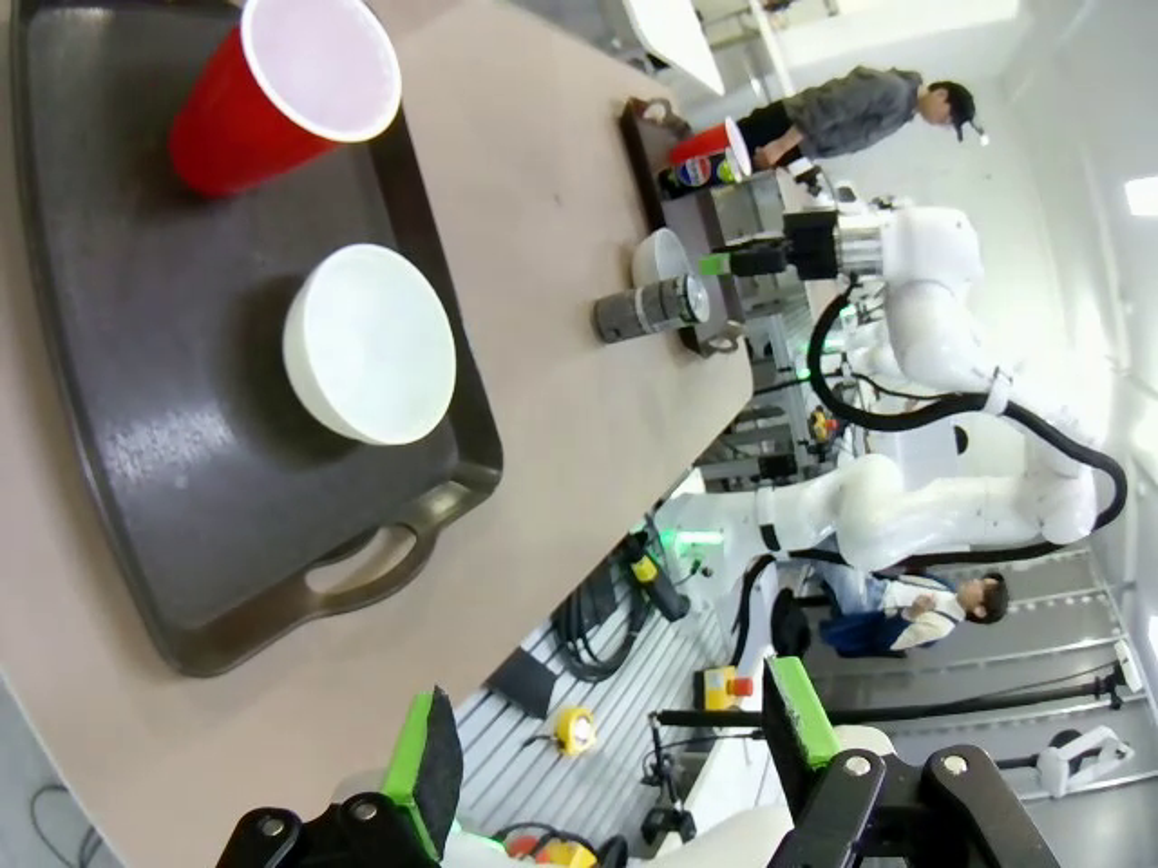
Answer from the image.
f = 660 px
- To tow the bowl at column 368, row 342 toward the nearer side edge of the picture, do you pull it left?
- yes
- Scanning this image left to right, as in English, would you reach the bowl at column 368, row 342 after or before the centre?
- before
